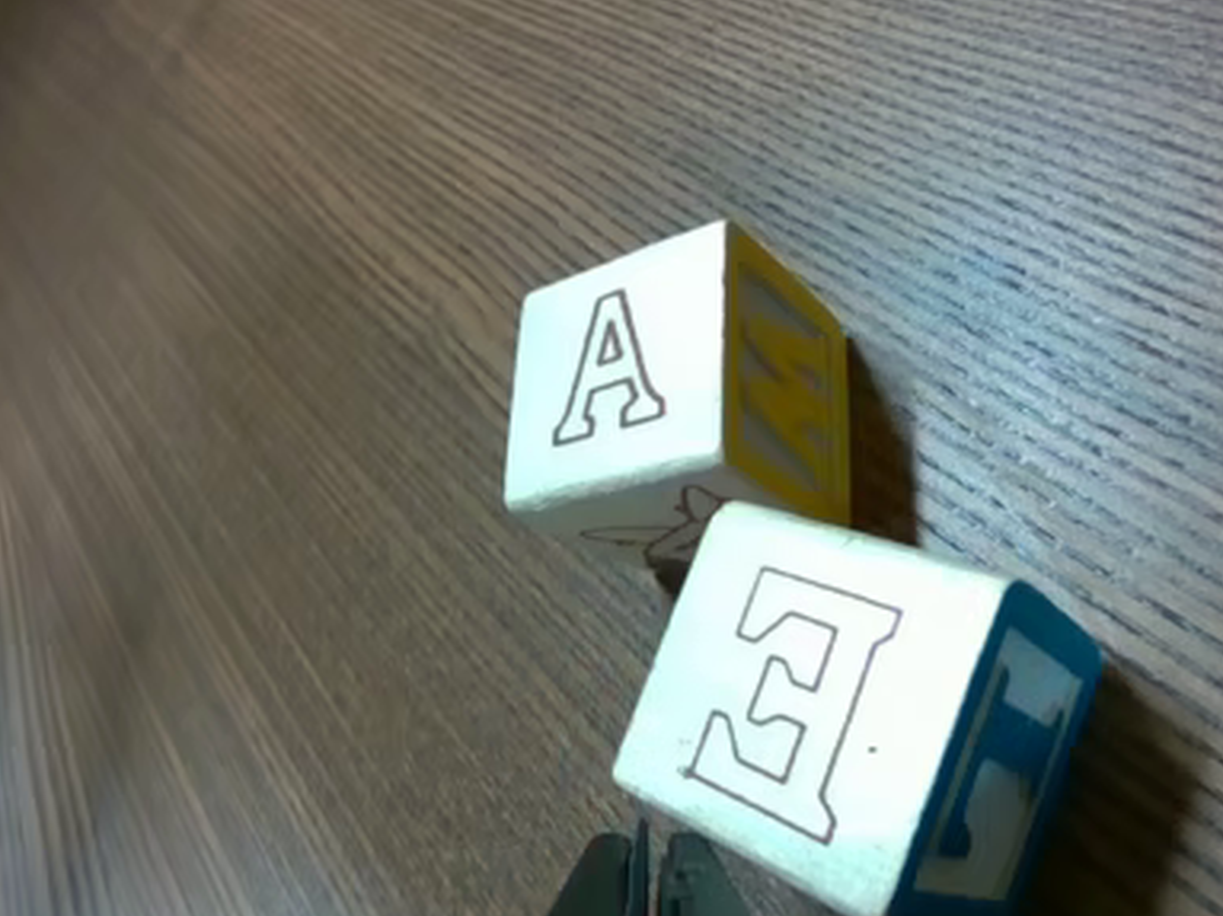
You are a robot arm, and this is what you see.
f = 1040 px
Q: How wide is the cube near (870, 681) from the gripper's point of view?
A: 29 millimeters.
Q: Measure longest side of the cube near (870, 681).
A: 41 millimeters.
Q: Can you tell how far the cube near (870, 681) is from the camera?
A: 86 millimeters.
